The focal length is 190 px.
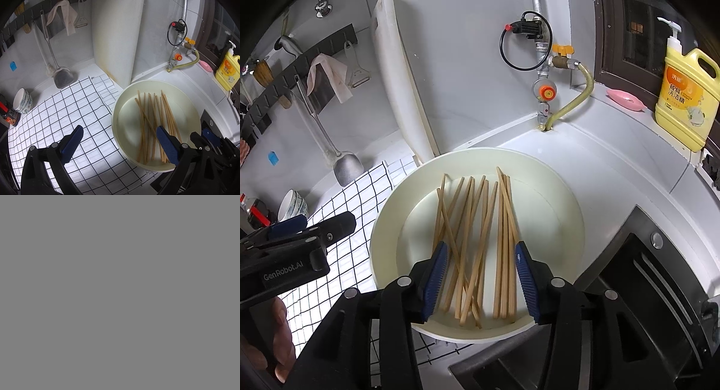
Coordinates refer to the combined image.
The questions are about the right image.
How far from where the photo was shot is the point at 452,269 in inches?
9.68

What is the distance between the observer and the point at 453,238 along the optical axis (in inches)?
10.44

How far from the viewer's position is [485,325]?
7.52 inches

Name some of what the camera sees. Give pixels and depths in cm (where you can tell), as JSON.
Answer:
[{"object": "black stove", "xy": [645, 300]}, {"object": "basin", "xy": [567, 204], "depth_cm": 23.8}, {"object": "yellow soap bottle", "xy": [687, 90]}]

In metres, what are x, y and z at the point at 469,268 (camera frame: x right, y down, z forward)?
(-0.016, 0.088, 0.244)

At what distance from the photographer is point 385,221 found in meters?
0.262

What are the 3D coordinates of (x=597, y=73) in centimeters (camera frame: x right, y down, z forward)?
(31.3, -35.3, 32.6)

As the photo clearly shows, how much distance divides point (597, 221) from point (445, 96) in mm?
354

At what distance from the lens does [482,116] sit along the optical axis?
1.200ft

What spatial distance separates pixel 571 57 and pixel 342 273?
2.176 ft

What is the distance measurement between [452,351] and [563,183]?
0.282m

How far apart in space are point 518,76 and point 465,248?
375mm

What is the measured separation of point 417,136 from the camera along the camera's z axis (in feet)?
1.066

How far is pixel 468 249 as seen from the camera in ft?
0.858

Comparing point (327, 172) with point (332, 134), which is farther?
point (327, 172)

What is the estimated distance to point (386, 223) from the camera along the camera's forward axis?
0.266 m

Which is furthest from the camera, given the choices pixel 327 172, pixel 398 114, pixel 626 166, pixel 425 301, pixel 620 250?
pixel 327 172

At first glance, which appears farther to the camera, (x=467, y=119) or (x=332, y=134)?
(x=332, y=134)
